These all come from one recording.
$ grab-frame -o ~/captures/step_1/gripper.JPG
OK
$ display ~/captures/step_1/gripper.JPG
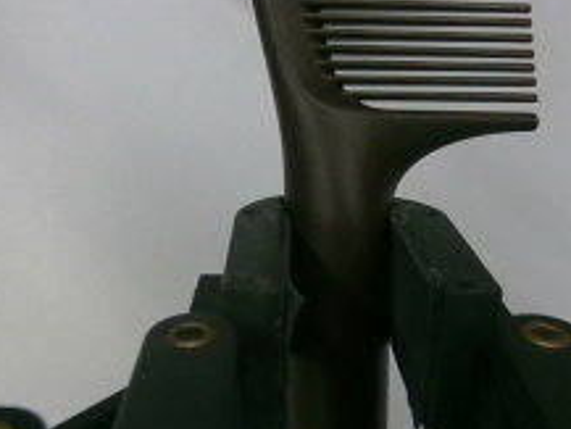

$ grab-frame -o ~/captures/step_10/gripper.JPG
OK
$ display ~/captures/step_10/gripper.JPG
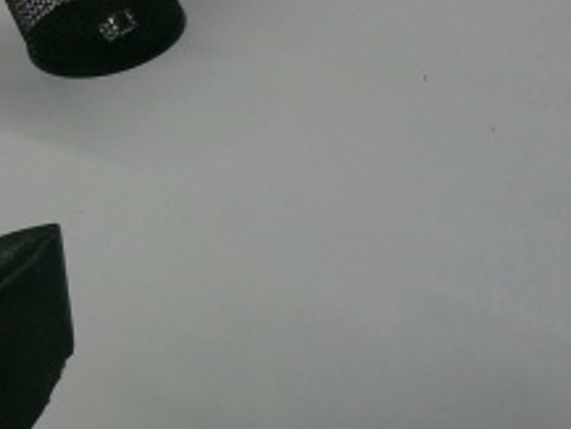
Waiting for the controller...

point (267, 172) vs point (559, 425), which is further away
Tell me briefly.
That would be point (267, 172).
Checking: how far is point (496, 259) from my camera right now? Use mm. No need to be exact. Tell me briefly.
About 181 millimeters.
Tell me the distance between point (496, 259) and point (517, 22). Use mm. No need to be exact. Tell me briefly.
Somewhere around 150 millimeters.
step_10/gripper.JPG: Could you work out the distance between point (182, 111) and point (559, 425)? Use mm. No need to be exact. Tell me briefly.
It comes to 184 millimeters.
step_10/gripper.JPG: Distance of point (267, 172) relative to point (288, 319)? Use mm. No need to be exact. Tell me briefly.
About 66 millimeters.
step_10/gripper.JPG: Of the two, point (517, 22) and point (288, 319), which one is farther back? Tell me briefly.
I'd go with point (517, 22).
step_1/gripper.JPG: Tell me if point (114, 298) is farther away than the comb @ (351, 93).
Yes
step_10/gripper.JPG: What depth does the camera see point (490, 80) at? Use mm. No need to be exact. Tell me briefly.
Point (490, 80) sits about 245 millimeters away.
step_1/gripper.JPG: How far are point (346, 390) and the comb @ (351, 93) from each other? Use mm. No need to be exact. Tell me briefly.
Straight line: 44 millimeters.
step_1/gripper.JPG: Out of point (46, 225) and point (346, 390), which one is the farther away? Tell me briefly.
Point (46, 225) is the farther one.
